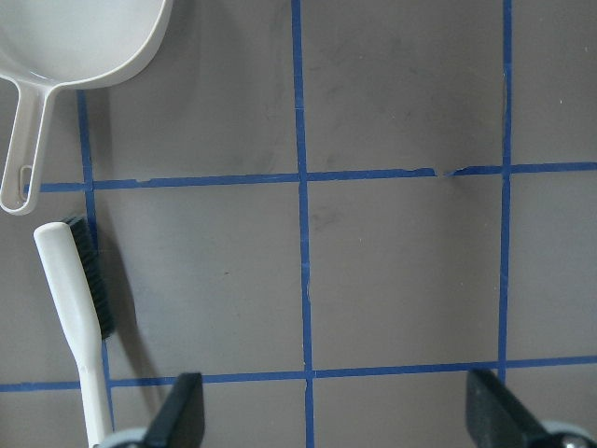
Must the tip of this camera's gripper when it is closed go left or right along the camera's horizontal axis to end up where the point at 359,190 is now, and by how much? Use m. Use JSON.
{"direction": "right", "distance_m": 0.054}

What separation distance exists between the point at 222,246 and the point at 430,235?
0.245 meters

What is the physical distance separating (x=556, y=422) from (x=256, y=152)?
50.2 centimetres

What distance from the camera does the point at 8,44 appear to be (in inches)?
18.50

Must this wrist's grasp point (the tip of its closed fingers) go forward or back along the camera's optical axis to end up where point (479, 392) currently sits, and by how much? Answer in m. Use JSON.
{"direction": "back", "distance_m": 0.025}

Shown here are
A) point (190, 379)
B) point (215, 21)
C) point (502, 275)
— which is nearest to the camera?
point (190, 379)

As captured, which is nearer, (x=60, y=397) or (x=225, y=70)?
(x=225, y=70)

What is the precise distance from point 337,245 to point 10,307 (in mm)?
394

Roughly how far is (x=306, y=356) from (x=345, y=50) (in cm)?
35.9

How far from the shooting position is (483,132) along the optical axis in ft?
1.626

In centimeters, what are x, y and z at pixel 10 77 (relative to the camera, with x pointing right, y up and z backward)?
(-29.9, 14.7, -43.7)

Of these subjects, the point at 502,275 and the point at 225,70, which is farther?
the point at 502,275

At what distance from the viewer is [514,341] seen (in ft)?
1.729

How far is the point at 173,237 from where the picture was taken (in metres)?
0.502

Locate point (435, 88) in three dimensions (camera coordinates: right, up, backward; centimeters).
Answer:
(14.9, 15.1, -48.8)

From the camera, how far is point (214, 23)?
1.557ft

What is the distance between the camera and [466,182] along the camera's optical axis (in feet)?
1.648

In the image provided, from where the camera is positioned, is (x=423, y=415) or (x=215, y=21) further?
(x=423, y=415)

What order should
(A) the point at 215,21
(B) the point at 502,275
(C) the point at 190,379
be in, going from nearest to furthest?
(C) the point at 190,379 < (A) the point at 215,21 < (B) the point at 502,275

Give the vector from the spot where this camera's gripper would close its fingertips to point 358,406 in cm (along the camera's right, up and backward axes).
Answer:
(5.7, -16.9, -37.3)

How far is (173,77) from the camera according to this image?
0.481 meters

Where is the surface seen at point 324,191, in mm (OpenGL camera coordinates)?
(23, 34, -500)

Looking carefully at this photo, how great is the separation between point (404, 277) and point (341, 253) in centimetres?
8.1

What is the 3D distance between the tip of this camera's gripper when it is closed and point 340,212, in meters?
0.352

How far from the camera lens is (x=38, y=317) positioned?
510 millimetres

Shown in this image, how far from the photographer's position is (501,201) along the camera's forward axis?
506 mm

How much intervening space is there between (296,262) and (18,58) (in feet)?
1.262
